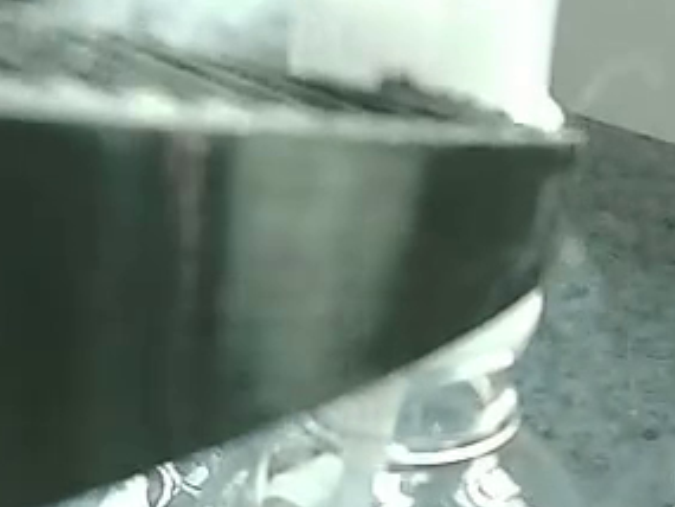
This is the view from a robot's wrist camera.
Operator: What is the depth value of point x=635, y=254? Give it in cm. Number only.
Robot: 38.3
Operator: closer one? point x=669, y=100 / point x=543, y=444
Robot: point x=543, y=444
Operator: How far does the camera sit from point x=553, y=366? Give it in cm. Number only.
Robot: 32.7
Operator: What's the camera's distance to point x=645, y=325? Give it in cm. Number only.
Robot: 34.9
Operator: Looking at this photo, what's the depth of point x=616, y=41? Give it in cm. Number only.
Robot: 45.7
